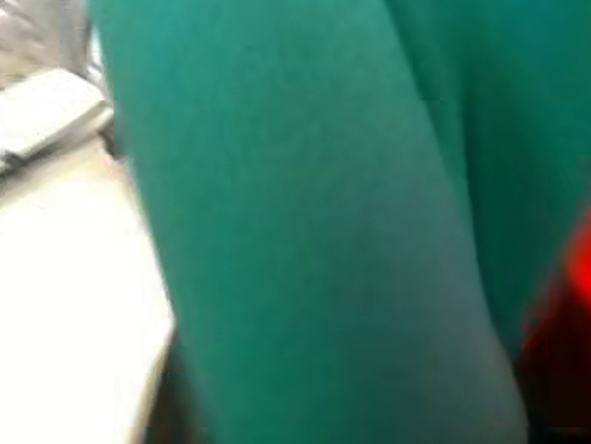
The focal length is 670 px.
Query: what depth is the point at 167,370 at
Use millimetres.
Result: Somewhere near 66 millimetres.
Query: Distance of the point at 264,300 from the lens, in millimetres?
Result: The camera is 55 millimetres from the point at 264,300.
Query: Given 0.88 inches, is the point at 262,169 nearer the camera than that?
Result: no
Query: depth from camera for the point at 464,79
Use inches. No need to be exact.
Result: I'd estimate 2 inches.
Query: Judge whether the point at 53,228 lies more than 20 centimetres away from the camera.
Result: yes
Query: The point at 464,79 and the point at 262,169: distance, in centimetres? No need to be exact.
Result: Estimated: 2 centimetres.
